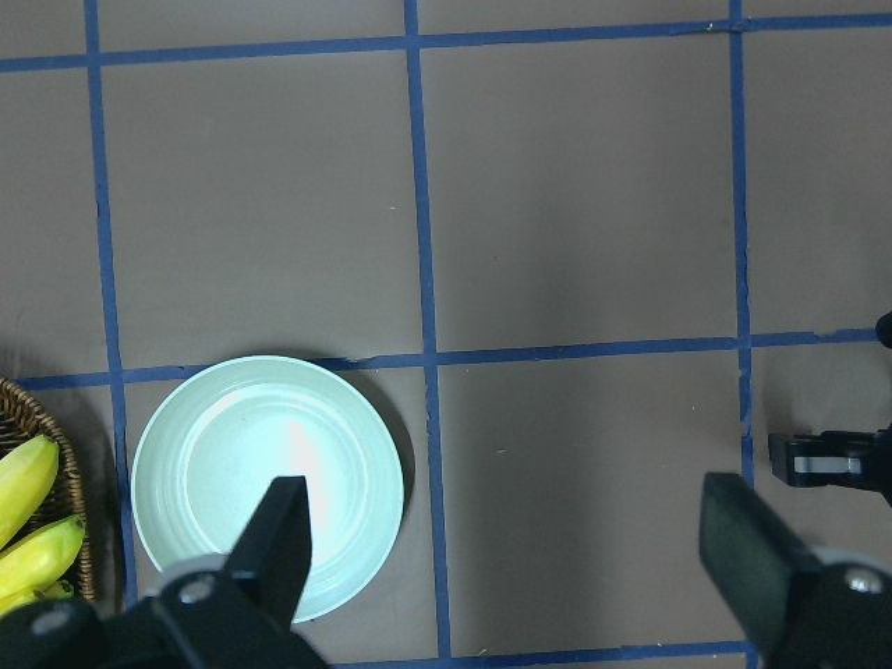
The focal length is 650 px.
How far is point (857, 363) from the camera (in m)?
0.50
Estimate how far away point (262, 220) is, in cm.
49.1
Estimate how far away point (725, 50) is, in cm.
48.7
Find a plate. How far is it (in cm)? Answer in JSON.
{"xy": [255, 418], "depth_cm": 49.0}
